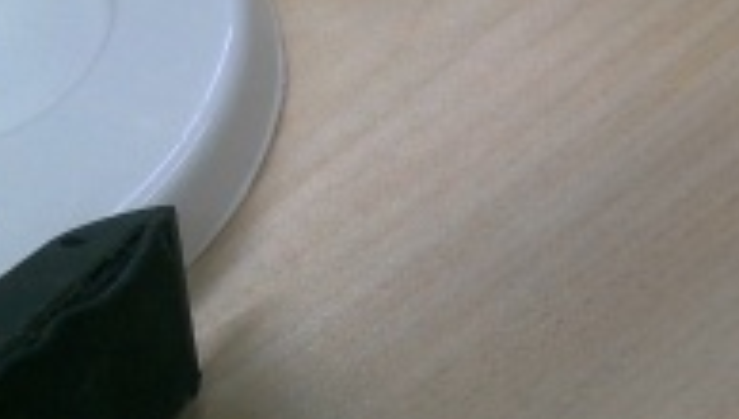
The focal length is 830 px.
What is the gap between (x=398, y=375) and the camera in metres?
0.100

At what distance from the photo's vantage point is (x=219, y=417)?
10.2cm

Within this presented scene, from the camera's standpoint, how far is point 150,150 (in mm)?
103

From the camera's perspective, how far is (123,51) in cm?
11.1

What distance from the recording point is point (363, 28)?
4.86 inches

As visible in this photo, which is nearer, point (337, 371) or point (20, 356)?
point (20, 356)

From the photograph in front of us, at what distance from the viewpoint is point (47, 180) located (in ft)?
0.339

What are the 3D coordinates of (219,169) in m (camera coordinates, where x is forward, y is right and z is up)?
(0.107, -0.018, 0.005)

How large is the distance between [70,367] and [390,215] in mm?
48

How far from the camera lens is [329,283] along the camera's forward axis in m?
0.107

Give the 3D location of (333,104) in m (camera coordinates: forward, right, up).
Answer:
(0.118, -0.005, 0.015)

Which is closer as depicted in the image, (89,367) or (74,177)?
(89,367)

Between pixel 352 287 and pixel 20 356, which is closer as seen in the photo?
pixel 20 356

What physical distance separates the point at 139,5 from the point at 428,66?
39mm

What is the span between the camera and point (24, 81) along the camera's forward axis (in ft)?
0.388

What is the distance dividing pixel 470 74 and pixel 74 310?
65 millimetres

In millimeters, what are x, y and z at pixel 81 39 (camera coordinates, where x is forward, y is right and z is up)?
(119, -38, 23)

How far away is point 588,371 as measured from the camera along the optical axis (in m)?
0.097
